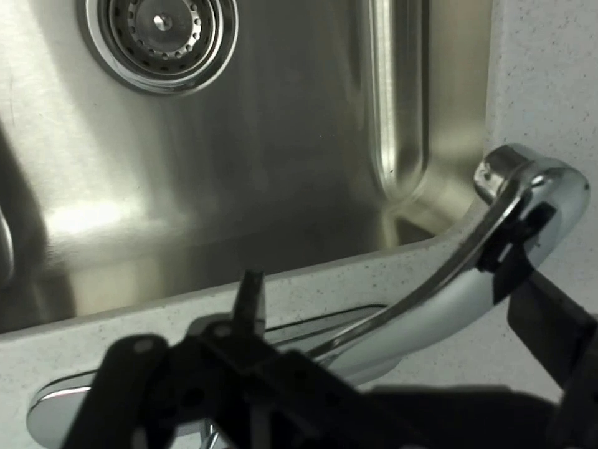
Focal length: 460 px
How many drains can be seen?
There is one drain.
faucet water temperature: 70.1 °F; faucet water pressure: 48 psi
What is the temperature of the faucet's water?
70.1 °F
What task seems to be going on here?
The gripper seems to be reaching for the faucet, perhaps to move or turn it.
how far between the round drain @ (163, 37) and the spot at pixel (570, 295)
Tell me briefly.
That's roughly 398 mm.
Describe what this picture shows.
A stainless steel sink with a round drain is set in a pale speckled counter, with a shiny chrome faucet and dark gripper parts in front.
